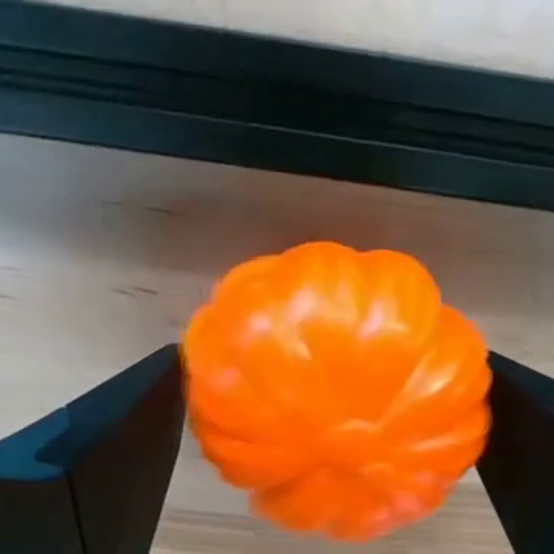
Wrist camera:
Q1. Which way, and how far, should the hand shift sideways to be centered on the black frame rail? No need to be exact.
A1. Left 9 millimetres

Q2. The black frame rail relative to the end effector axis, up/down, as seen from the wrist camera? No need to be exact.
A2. Up 53 millimetres

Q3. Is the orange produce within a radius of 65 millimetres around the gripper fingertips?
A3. Yes

